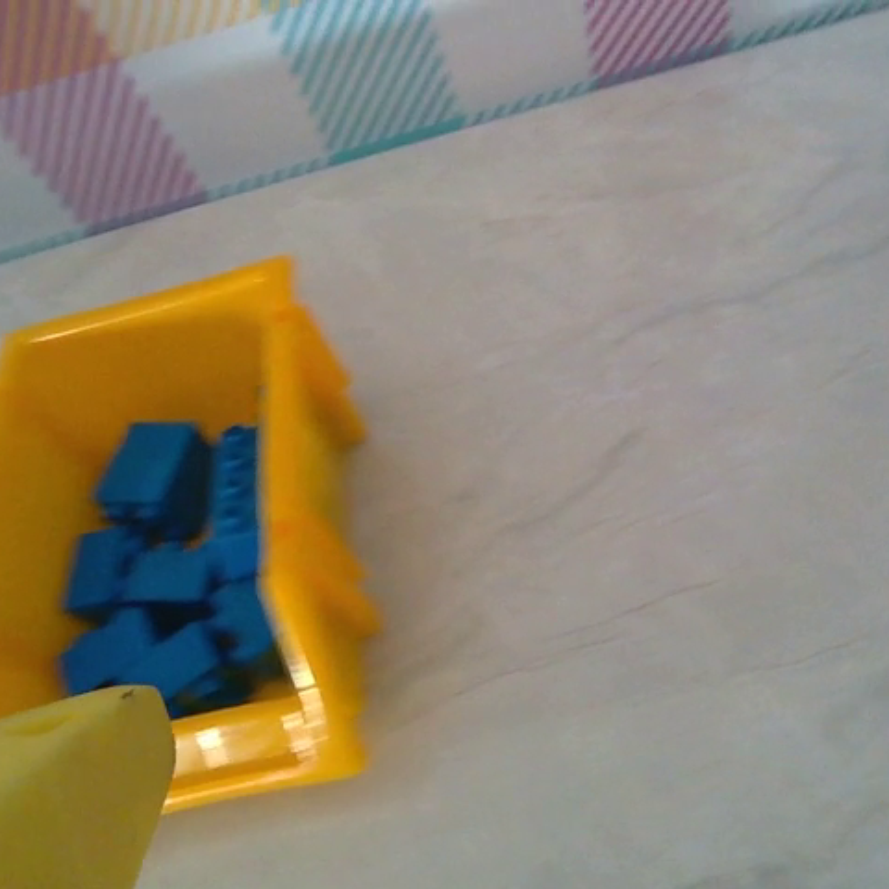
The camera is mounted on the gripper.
The remaining forward travel before the fingers are even with the blue lego seen at (x=154, y=486) is 17.7 cm.
In the gripper's forward direction, the gap from the tips to the orange-yellow bin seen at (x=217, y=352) measures 21.3 cm.
For the fingers to line up with the blue lego seen at (x=154, y=486), the hand should shift 14.4 cm to the left.
Relative to the gripper, the orange-yellow bin is on the left.
